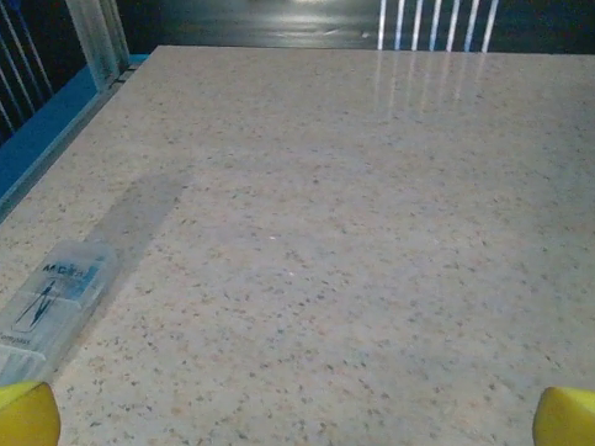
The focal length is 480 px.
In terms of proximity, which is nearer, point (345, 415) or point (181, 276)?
point (345, 415)

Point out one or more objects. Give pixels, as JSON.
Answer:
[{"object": "clear plastic ruler", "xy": [47, 311]}]

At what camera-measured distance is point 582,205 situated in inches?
13.03

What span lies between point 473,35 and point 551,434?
1.651 feet

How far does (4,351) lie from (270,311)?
0.14m

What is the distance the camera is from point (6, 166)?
1.404 ft

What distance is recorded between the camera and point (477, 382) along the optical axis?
0.24 m

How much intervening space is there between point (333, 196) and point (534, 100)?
0.752 feet

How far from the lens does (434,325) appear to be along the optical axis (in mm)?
262

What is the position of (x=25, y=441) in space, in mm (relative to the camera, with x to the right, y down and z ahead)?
(-48, 39, 82)

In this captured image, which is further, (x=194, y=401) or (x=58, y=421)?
(x=194, y=401)

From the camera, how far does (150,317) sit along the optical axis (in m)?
0.27

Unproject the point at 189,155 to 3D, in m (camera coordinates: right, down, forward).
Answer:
(-0.090, -0.055, 0.396)

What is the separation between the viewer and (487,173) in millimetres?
362

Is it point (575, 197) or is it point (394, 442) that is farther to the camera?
point (575, 197)

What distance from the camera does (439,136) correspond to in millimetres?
402

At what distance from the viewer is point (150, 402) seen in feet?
0.77

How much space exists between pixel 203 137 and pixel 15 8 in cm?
22.1
